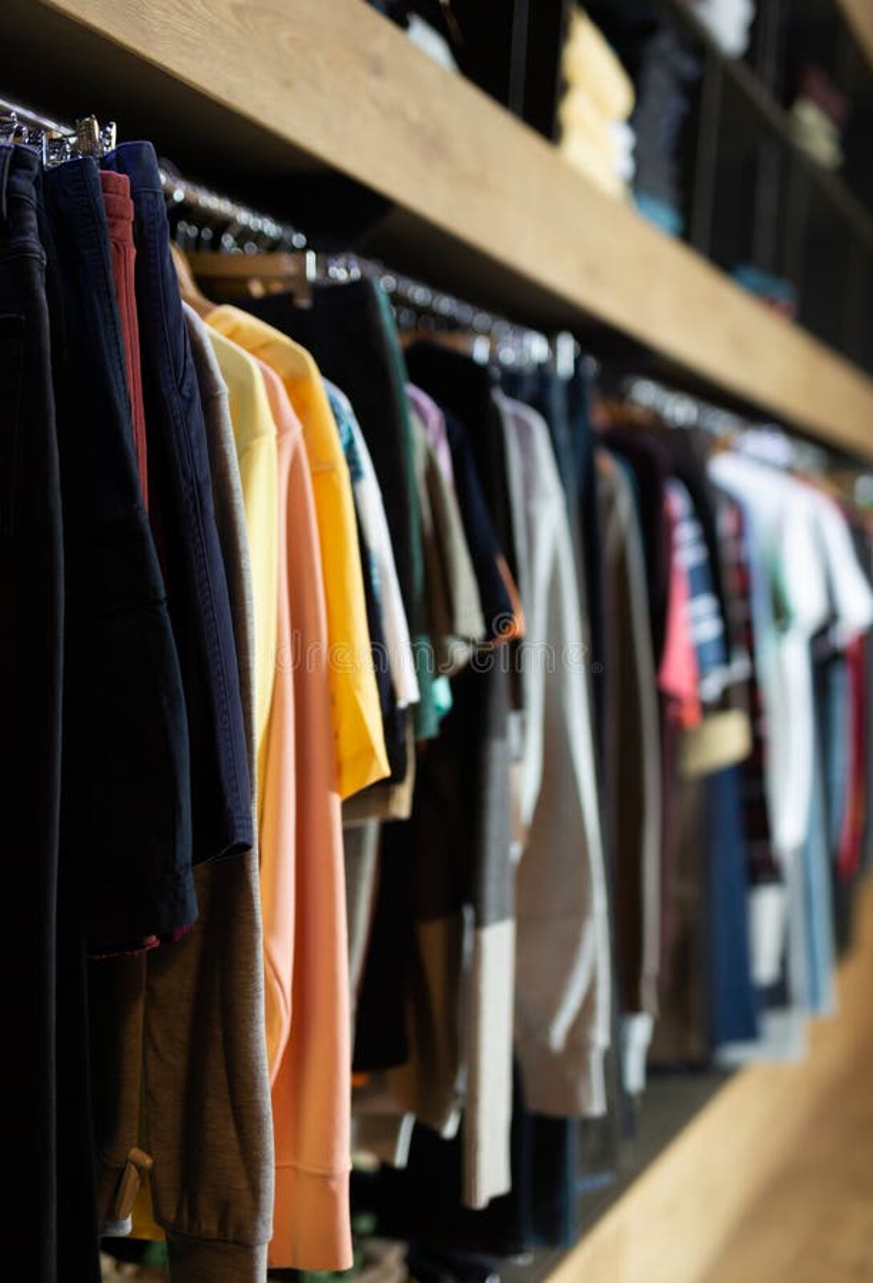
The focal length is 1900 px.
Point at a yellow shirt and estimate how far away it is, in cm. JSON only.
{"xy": [335, 550], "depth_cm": 157.5}
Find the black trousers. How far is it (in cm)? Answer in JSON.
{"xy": [111, 607], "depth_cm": 133.9}
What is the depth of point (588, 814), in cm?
189.1
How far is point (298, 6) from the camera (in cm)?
164.3
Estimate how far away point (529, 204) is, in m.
2.068
